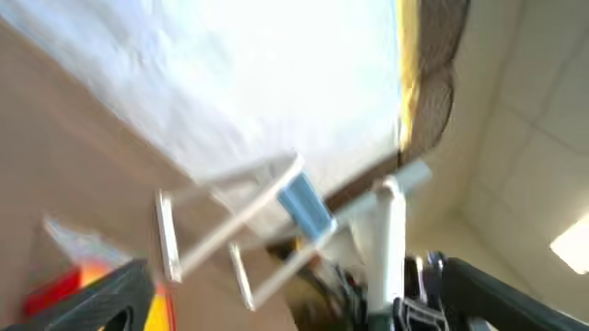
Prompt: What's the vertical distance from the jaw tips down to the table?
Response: Roughly 24.8 cm.

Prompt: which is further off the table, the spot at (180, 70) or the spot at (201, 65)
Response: The spot at (201, 65).

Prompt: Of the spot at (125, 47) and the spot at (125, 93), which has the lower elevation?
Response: The spot at (125, 93).

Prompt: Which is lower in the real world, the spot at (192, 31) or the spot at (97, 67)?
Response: The spot at (97, 67).

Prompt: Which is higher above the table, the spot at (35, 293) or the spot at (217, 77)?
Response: The spot at (217, 77).

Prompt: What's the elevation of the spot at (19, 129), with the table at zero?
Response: Roughly 0.0 cm.

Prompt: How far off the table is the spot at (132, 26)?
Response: Roughly 13.6 cm.

